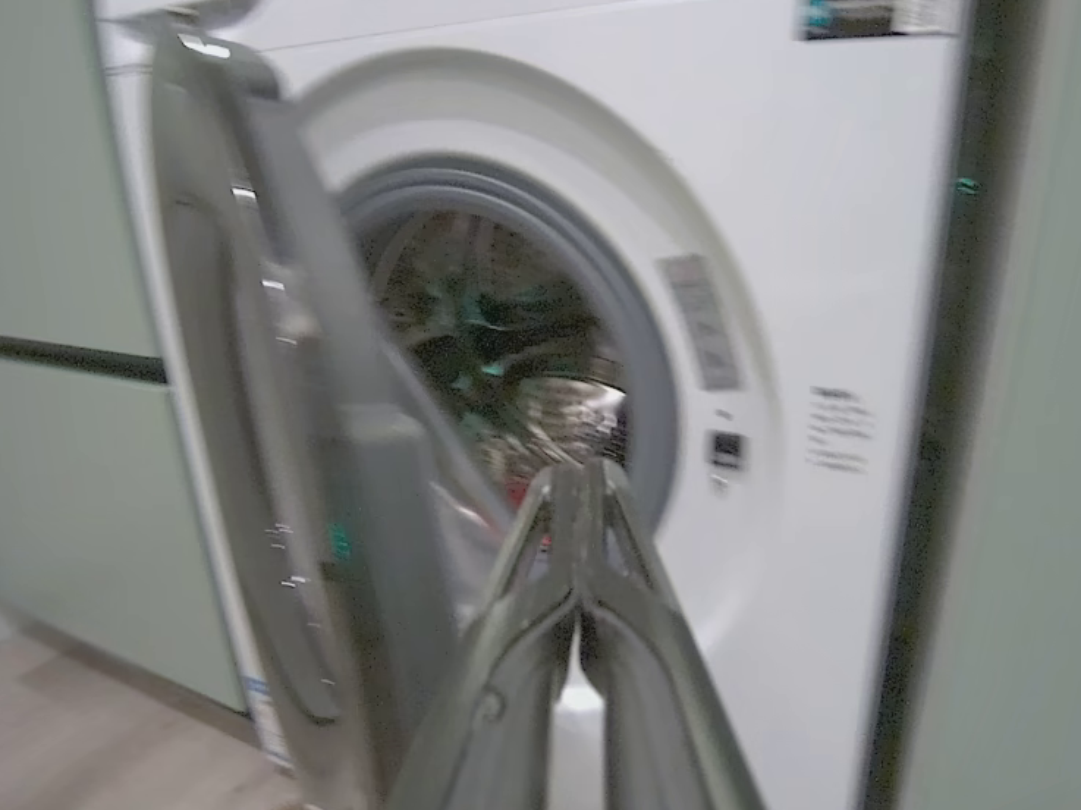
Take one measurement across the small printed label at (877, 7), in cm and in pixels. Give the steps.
True span ~ 7.4 cm
Edge pixels: (801, 11), (963, 4)
Apparent span = sqrt((963 - 801)**2 + (11 - 4)**2) = 162 px
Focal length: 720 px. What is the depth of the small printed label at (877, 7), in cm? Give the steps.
Depth = focal length * true span / apparent span = 720 * 7.4 / 162 = 32.9 cm
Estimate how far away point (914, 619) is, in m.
0.441
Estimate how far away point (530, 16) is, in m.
0.420
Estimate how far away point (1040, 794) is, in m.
0.412
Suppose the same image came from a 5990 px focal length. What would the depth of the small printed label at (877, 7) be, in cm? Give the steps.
Depth = focal length * true span / apparent span = 5990 * 7.4 / 162 = 273.6 cm
